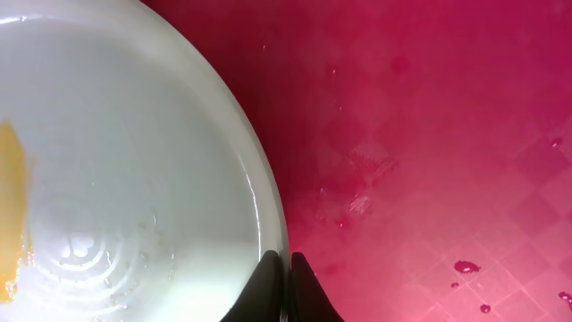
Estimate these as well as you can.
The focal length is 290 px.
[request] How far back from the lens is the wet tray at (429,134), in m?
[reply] 0.096 metres
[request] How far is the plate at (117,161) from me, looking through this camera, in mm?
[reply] 109 millimetres
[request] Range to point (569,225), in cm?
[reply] 9.5 centimetres
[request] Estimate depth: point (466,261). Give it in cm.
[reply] 10.1 centimetres
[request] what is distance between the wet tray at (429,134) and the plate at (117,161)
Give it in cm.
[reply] 11.2 centimetres
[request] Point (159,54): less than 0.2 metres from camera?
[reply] Yes
